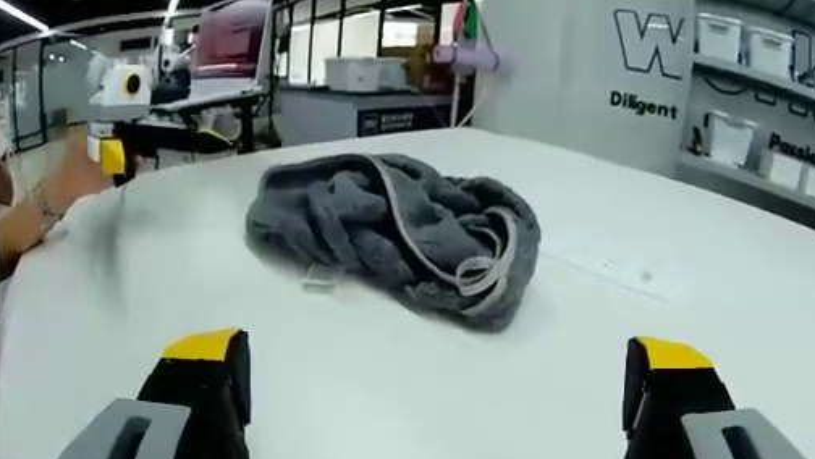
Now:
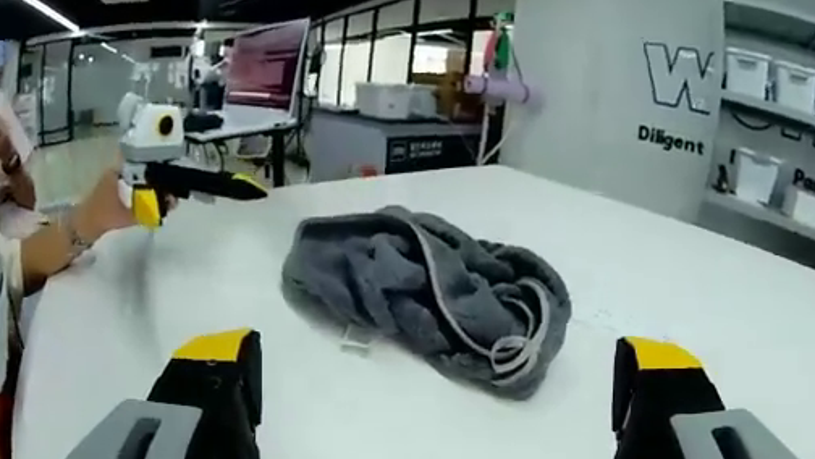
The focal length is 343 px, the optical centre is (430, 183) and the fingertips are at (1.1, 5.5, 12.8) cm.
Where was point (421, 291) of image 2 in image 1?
[382, 222]
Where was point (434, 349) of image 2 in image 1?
[397, 281]
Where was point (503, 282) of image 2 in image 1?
[469, 213]
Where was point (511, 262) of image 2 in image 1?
[477, 193]
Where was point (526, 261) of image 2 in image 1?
[492, 190]
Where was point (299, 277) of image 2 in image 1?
[261, 220]
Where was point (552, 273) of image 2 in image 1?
[518, 200]
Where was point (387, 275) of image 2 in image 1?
[345, 204]
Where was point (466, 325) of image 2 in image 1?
[430, 251]
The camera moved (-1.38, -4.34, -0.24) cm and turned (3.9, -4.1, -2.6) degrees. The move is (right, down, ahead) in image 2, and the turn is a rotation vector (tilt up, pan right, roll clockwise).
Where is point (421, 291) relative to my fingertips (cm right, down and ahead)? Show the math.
Match in image 1: (382, 222)
Lens distortion: too large to triangulate
Estimated depth: about 28.9 cm
Right of the camera: about -0.8 cm
Down from the camera: about 9.4 cm
Offset = (right, down, depth) - fingertips = (-0.8, 9.4, 28.9) - (1.1, 5.5, 12.8) = (-1.9, 3.9, 16.1) cm
Between the fingers? no
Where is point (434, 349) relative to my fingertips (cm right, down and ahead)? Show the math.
Match in image 1: (397, 281)
Lens distortion: too large to triangulate
Estimated depth: about 26.7 cm
Right of the camera: about 0.3 cm
Down from the camera: about 14.1 cm
Offset = (right, down, depth) - fingertips = (0.3, 14.1, 26.7) - (1.1, 5.5, 12.8) = (-0.8, 8.6, 13.9) cm
Between the fingers? no
